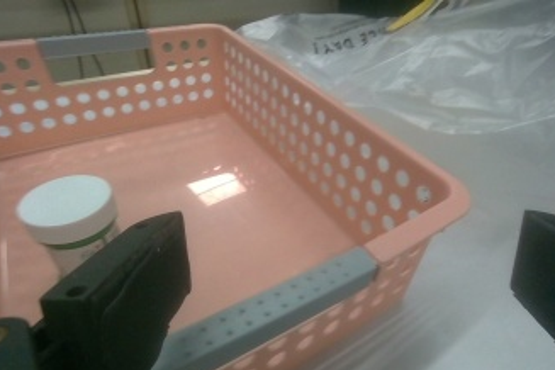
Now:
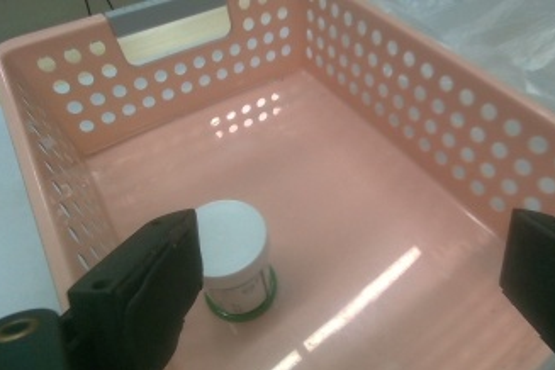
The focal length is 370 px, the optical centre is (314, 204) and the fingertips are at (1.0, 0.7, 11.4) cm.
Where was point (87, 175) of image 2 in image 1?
out of view
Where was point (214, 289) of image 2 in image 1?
[54, 246]
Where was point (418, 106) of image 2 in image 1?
[299, 135]
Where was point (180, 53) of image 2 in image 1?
[104, 81]
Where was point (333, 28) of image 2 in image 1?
[248, 78]
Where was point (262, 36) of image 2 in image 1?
[184, 78]
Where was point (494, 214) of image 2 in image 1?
[350, 223]
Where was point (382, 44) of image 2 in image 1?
[279, 88]
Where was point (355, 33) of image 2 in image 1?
[261, 80]
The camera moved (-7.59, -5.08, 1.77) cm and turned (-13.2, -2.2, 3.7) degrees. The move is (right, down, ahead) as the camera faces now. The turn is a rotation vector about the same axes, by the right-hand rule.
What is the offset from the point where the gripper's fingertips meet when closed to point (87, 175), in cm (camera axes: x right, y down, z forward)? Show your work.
In image 1: out of view, so can't triangulate
Depth by eye: about 24.6 cm
Right of the camera = (x - centre x) * depth / focal length = (87 - 314) * 24.6 / 370 = -15.1 cm
Down from the camera = (y - centre y) * depth / focal length = (175 - 204) * 24.6 / 370 = -1.9 cm
Offset = (right, down, depth) - fingertips = (-15.1, -1.9, 24.6) - (1.0, 0.7, 11.4) = (-16.1, -2.6, 13.2) cm
Between the fingers? no
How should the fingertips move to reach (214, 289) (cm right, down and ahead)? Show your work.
In image 1: (54, 246)
Lens distortion: small
Corrected for the turn = (54, 246) rotated by (13.2, 2.2, -3.7) degrees = (76, 176)
Shift in x = 76 - 214 = -138 px
Pixels from centre = 76 - 314 = -238 px
Depth = (focal length * move right - pixels from centre * move ahead) / shift = (370 * (-7.59) - (-238) * 1.77) / (-138) = (-2808.3 - (-421.26)) / (-138) = -2387.04 / (-138) = 17.3 cm
Right of the camera = (x - centre x) * depth / focal length = (214 - 314) * 17.3 / 370 = -4.7 cm
Down from the camera = (y - centre y) * depth / focal length = (289 - 204) * 17.3 / 370 = 4.0 cm
Offset = (right, down, depth) - fingertips = (-4.7, 4.0, 17.3) - (1.0, 0.7, 11.4) = (-5.7, 3.3, 5.9) cm
Between the fingers? no
